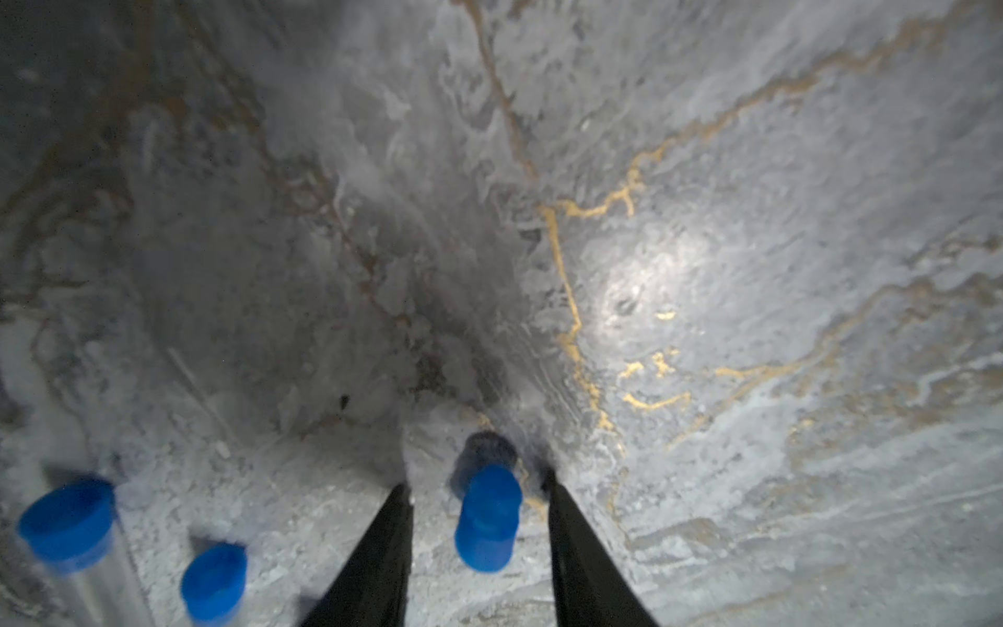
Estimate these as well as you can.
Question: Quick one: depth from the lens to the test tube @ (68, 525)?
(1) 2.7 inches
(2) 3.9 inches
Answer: 2

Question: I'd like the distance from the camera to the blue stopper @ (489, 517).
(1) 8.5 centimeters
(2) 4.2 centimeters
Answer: 1

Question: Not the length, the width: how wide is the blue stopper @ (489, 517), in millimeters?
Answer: 14 millimeters

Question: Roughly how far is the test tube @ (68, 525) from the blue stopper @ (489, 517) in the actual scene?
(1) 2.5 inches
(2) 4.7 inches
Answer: 2

